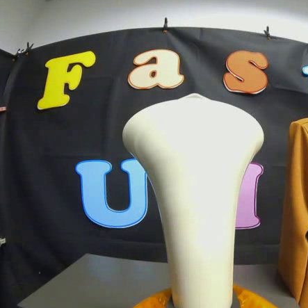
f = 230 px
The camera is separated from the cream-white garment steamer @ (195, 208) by 10.2 cm.
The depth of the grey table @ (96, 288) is 39.6 cm.
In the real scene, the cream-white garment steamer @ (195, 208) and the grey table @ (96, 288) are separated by 43.8 cm, point to point.
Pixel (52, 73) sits 97.4 cm from the camera.
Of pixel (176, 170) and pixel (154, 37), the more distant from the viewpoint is pixel (154, 37).
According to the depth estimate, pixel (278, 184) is 81.9 cm from the camera.
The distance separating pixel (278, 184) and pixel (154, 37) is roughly 93.9 cm.
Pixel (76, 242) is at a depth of 87.7 cm.
